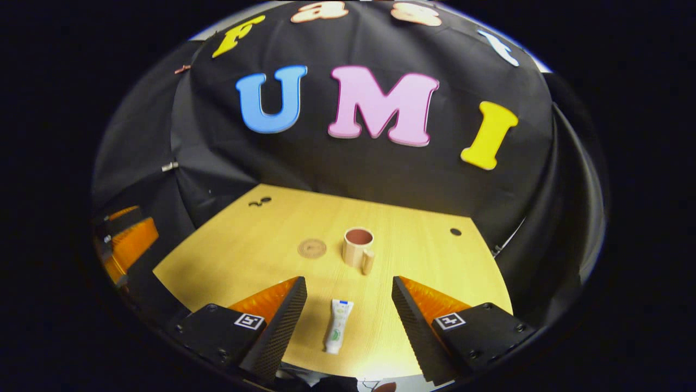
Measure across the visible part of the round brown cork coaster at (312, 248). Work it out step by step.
Physical size ≈ 9.3 cm
Edge pixels: (297, 248), (327, 248)
Size in the image = 327 − 297 = 30 px
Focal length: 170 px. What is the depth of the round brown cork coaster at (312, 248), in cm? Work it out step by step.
Depth = focal length × physical size / size in the image = 170 × 9.3 / 30 = 52.7 cm
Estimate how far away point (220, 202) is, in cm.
80.4
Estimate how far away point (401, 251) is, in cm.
51.7
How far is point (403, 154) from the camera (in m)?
0.594
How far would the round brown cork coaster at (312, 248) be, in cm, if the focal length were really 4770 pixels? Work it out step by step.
Depth = focal length × physical size / size in the image = 4770 × 9.3 / 30 = 1478.7 cm
